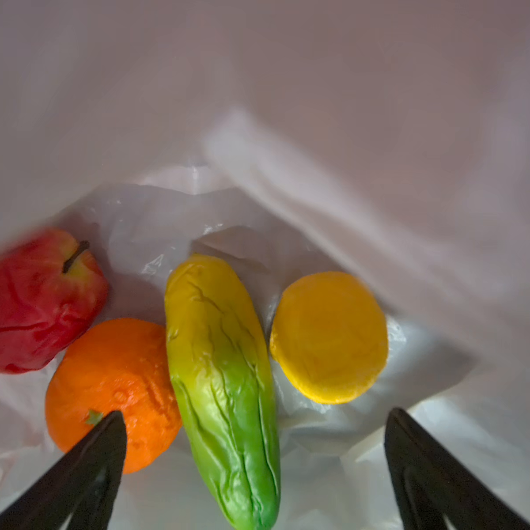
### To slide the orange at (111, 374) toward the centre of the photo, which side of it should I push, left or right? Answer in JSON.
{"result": "left"}

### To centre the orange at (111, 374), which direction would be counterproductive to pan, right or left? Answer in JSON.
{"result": "right"}

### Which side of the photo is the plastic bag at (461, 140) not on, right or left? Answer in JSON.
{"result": "left"}

